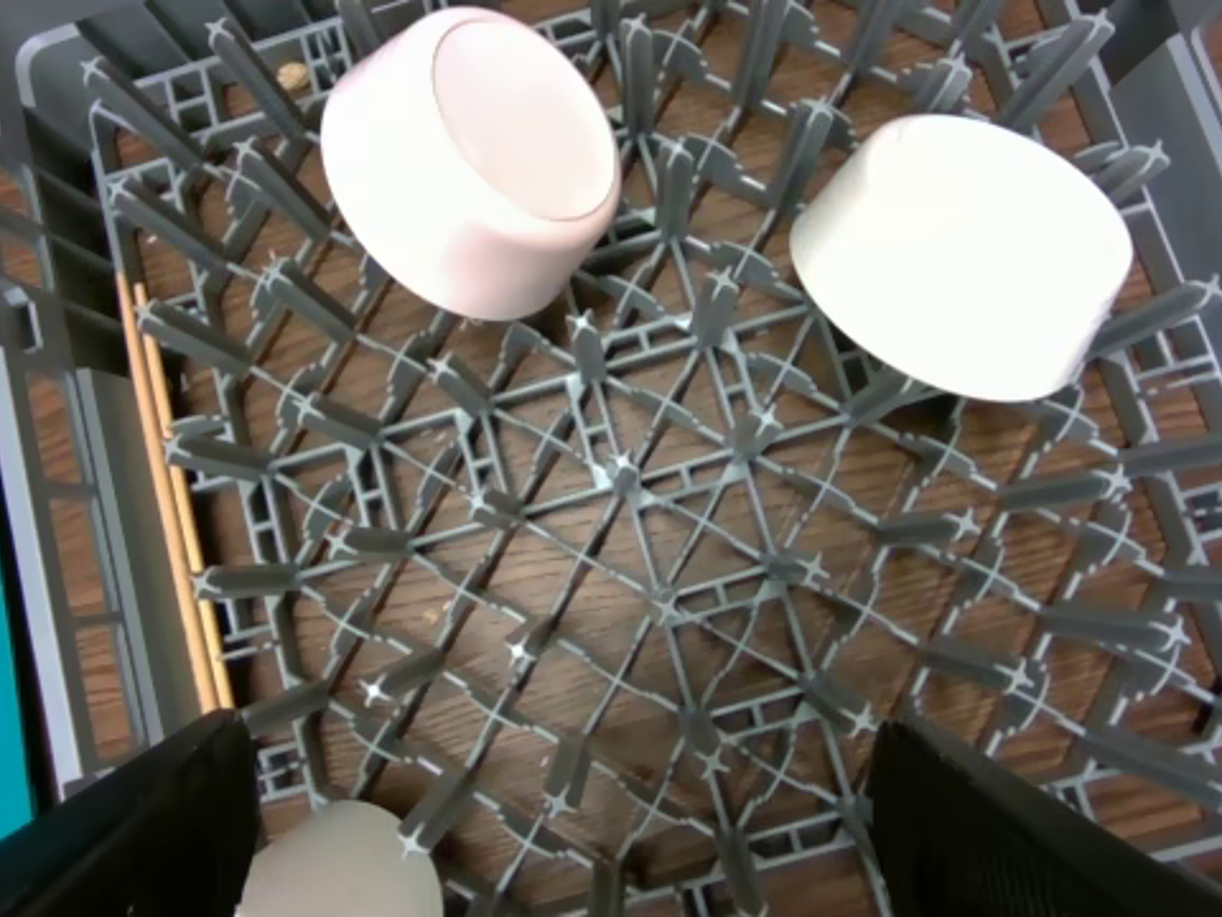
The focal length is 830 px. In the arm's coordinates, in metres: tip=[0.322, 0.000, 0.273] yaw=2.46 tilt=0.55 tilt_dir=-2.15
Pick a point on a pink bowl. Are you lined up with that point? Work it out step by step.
Pink bowl: at (472, 164)
Where the gripper would land: (604, 606)
Gap right in the image ~ -0.043 m
Gap up in the image ~ 0.153 m
Image right, in the arm's axes = (cos(yaw), sin(yaw)) = (cos(2.46), sin(2.46)) = (-0.777, 0.630)
Image up, in the arm's axes = (-sin(yaw), cos(yaw)) = (-0.630, -0.777)
Move = gap right * image right + gap up * image up = -0.043 * (-0.777, 0.630) + 0.153 * (-0.630, -0.777) = (-0.063, -0.146) m
New position = tip + move = (0.322, 0.000) + (-0.063, -0.146) = (0.259, -0.146) m
Length of the move = sqrt((-0.063)**2 + (-0.146)**2) = 0.159 m
Lined up (within 0.02 m)? 0.159 >= 0.02, so no
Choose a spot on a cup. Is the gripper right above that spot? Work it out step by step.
Cup: at (344, 874)
Where the gripper would land: (604, 606)
Gap right in the image ~ -0.088 m
Gap up in the image ~ -0.090 m
Image right, in the arm's axes = (cos(yaw), sin(yaw)) = (cos(2.46), sin(2.46)) = (-0.777, 0.630)
Image up, in the arm's axes = (-sin(yaw), cos(yaw)) = (-0.630, -0.777)
Move = gap right * image right + gap up * image up = -0.088 * (-0.777, 0.630) + (-0.090) * (-0.630, -0.777) = (0.125, 0.014) m
New position = tip + move = (0.322, 0.000) + (0.125, 0.014) = (0.447, 0.014) m
Length of the move = sqrt(0.125**2 + 0.014**2) = 0.126 m
Lined up (within 0.02 m)? 0.126 >= 0.02, so no
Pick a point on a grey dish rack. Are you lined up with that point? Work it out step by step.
Grey dish rack: at (1182, 640)
Where the gripper would land: (604, 606)
Gap right in the image ~ 0.189 m
Gap up in the image ~ -0.003 m
Image right, in the arm's axes = (cos(yaw), sin(yaw)) = (cos(2.46), sin(2.46)) = (-0.777, 0.630)
Image up, in the arm's axes = (-sin(yaw), cos(yaw)) = (-0.630, -0.777)
Move = gap right * image right + gap up * image up = 0.189 * (-0.777, 0.630) + (-0.003) * (-0.630, -0.777) = (-0.145, 0.121) m
New position = tip + move = (0.322, 0.000) + (-0.145, 0.121) = (0.177, 0.121) m
Length of the move = sqrt((-0.145)**2 + 0.121**2) = 0.189 m
Lined up (within 0.02 m)? 0.189 >= 0.02, so no
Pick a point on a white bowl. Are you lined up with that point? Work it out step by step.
White bowl: at (966, 255)
Where the gripper would land: (604, 606)
Gap right in the image ~ 0.121 m
Gap up in the image ~ 0.121 m
Image right, in the arm's axes = (cos(yaw), sin(yaw)) = (cos(2.46), sin(2.46)) = (-0.777, 0.630)
Image up, in the arm's axes = (-sin(yaw), cos(yaw)) = (-0.630, -0.777)
Move = gap right * image right + gap up * image up = 0.121 * (-0.777, 0.630) + 0.121 * (-0.630, -0.777) = (-0.170, -0.018) m
New position = tip + move = (0.322, 0.000) + (-0.170, -0.018) = (0.152, -0.018) m
Length of the move = sqrt((-0.170)**2 + (-0.018)**2) = 0.171 m
Lined up (within 0.02 m)? 0.171 >= 0.02, so no
